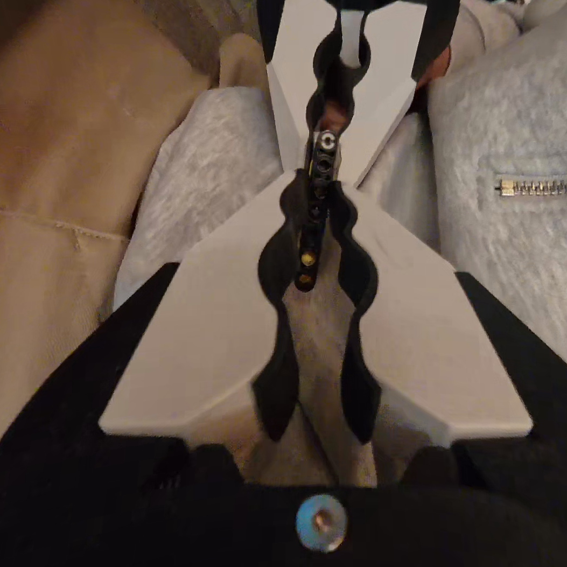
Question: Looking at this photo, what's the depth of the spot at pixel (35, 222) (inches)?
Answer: The spot at pixel (35, 222) sits about 6.0 in away.

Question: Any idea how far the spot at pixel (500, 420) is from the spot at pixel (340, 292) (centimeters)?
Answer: 10.4 cm or so.

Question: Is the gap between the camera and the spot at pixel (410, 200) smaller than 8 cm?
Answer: No.

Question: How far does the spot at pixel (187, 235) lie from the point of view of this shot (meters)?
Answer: Approximately 0.167 m.

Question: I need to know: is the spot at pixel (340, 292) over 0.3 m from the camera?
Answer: No.

